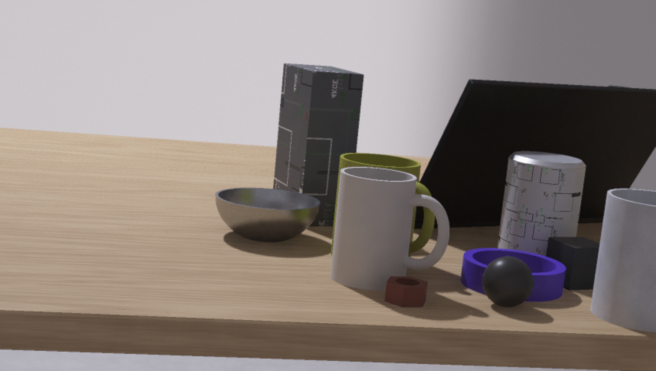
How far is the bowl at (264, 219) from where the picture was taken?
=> roughly 38.9 in
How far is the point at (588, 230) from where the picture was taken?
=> roughly 48.3 in
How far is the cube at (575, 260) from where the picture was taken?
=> roughly 37.1 in
